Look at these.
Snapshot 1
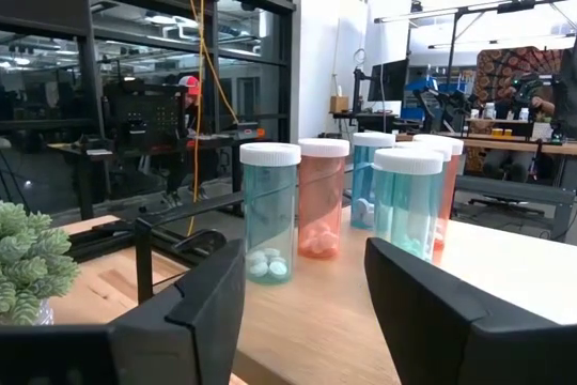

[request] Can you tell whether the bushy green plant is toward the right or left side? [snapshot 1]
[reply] Left
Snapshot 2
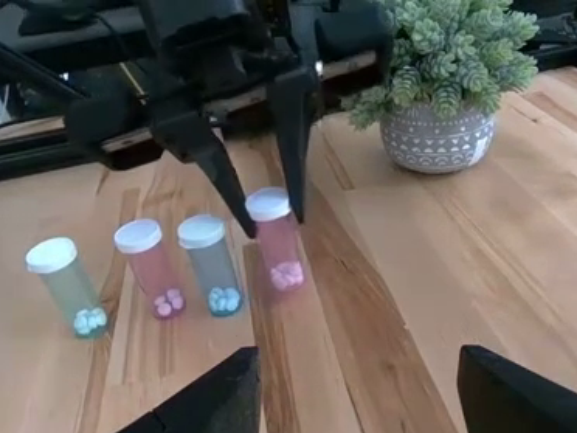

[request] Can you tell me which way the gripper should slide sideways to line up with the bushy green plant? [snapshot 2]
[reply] Right
